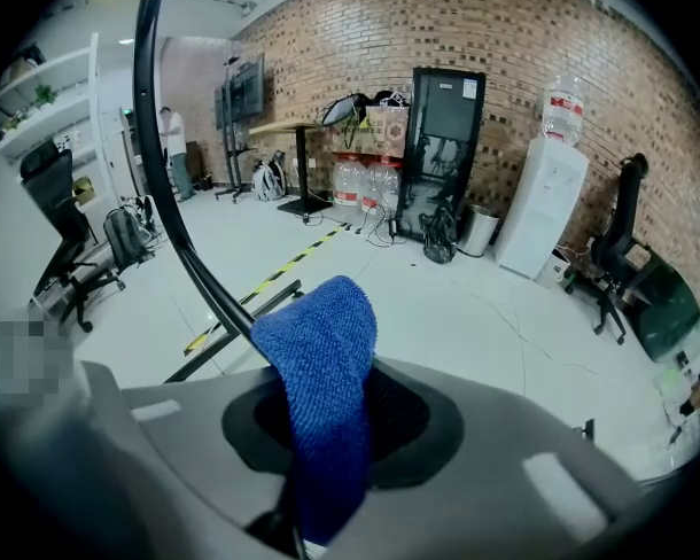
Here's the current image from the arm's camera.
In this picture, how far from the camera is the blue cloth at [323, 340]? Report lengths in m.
It's 0.084 m away.

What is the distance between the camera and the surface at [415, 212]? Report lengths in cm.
About 99.6 cm from the camera.

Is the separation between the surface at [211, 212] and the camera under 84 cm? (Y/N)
N

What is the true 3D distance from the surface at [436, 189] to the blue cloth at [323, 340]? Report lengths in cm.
I get 107.2 cm.

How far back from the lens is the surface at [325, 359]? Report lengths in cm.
That's 8.0 cm.

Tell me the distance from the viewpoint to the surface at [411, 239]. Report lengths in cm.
Close to 110.9 cm.

